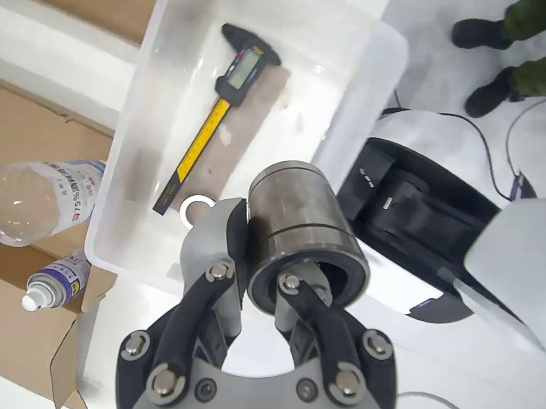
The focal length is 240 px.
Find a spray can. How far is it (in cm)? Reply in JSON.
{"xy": [56, 284], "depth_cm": 24.1}
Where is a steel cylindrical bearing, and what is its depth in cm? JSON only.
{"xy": [302, 225], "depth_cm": 11.2}
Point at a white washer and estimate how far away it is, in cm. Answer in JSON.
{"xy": [194, 205], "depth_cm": 31.1}
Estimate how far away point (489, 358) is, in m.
1.293
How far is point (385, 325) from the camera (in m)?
1.187
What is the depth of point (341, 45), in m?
0.239
